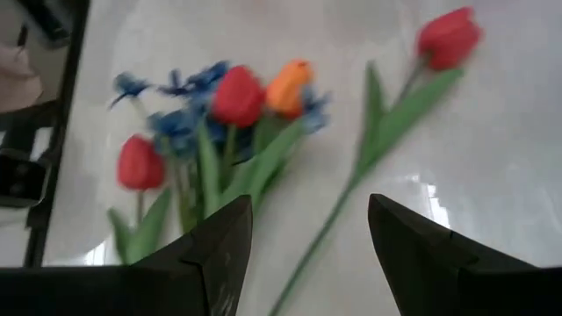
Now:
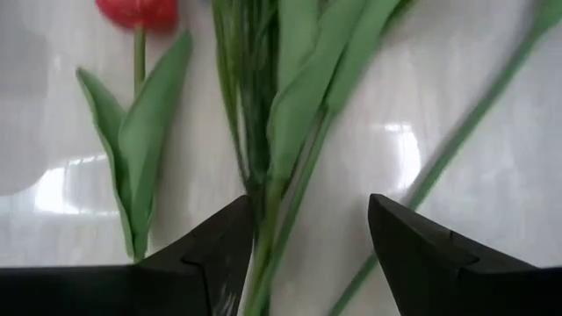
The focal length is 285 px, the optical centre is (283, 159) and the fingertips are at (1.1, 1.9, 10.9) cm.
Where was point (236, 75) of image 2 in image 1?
[190, 212]
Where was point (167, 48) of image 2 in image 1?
[158, 195]
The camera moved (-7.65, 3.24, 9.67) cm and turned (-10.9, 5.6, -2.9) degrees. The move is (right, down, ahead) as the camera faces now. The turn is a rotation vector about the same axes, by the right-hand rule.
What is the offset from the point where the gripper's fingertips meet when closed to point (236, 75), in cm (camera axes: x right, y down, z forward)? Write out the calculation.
In image 1: (190, 212)
Lens distortion: small
Without the rotation = (190, 212) rotated by (10.9, -5.6, 2.9) degrees = (158, 153)
Parallax in x = 158 - 236 = -78 px
Pixels from centre = 158 - 283 = -125 px
Depth = (focal length · move right - pixels from centre · move ahead) / parallax = (285 · (-7.65) - (-125) · 9.67) / (-78) = (-2180.25 - (-1208.75)) / (-78) = -971.5 / (-78) = 12.5 cm
Right of the camera = (x - centre x) · depth / focal length = (236 - 283) · 12.5 / 285 = -2.1 cm
Down from the camera = (y - centre y) · depth / focal length = (75 - 159) · 12.5 / 285 = -3.7 cm
Offset = (right, down, depth) - fingertips = (-2.1, -3.7, 12.5) - (1.1, 1.9, 10.9) = (-3.2, -5.6, 1.6) cm
Would the fingertips close on that exact spot? no
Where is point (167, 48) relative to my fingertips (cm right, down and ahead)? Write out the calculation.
In image 1: (158, 195)
Lens distortion: small
Without the rotation = (158, 195) rotated by (10.9, -5.6, 2.9) degrees = (123, 134)
Parallax in y = 134 - 48 = 86 px
Pixels from centre = 134 - 159 = -25 px
Depth = (focal length · move down - pixels from centre · move ahead) / parallax = (285 · 3.24 - (-25) · 9.67) / 86 = (923.4 - (-241.75)) / 86 = 1165.15 / 86 = 13.5 cm
Right of the camera = (x - centre x) · depth / focal length = (167 - 283) · 13.5 / 285 = -5.5 cm
Down from the camera = (y - centre y) · depth / focal length = (48 - 159) · 13.5 / 285 = -5.3 cm
Offset = (right, down, depth) - fingertips = (-5.5, -5.3, 13.5) - (1.1, 1.9, 10.9) = (-6.6, -7.2, 2.6) cm
Would the fingertips close on that exact spot? no
